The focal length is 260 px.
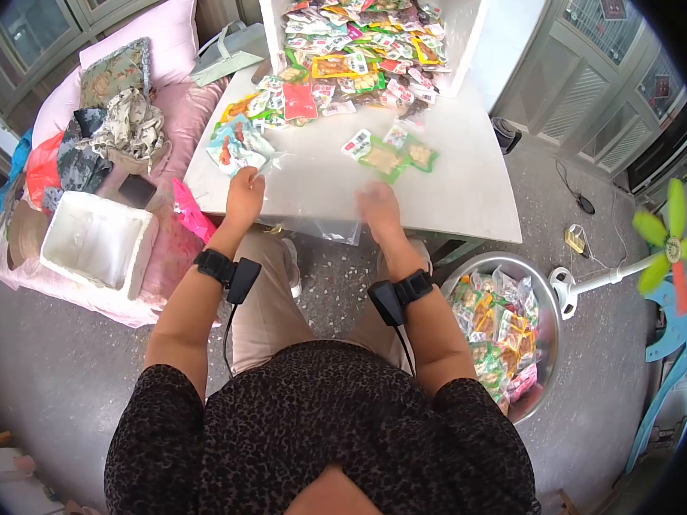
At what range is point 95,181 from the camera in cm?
51.7

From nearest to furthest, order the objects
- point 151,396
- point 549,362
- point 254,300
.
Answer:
point 151,396
point 254,300
point 549,362

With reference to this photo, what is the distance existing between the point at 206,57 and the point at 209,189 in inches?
27.03

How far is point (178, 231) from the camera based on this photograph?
58.3cm

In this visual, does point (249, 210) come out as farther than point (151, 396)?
Yes

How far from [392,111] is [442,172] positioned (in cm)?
20.1

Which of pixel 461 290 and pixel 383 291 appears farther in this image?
pixel 461 290

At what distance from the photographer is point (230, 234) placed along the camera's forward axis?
36.2 cm

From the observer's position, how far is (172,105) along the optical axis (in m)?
0.636

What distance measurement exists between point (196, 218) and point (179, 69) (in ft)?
2.193

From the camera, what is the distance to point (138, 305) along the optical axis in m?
0.473

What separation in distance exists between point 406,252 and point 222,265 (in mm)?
267

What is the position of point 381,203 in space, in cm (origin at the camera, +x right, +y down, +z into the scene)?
(6.1, -8.5, 40.8)

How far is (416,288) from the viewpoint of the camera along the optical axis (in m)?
0.369

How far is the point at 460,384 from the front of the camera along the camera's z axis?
264 millimetres

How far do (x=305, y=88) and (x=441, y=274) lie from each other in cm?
78.6

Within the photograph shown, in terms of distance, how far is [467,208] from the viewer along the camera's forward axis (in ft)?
1.729

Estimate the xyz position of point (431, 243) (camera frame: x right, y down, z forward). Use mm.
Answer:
(345, -54, 986)

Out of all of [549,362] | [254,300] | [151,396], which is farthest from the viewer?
[549,362]

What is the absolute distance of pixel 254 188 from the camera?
393mm

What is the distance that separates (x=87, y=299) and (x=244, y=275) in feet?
1.970

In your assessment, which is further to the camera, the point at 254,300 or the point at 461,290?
the point at 461,290

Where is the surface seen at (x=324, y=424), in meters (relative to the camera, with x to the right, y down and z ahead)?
(-0.015, 0.157, 0.211)
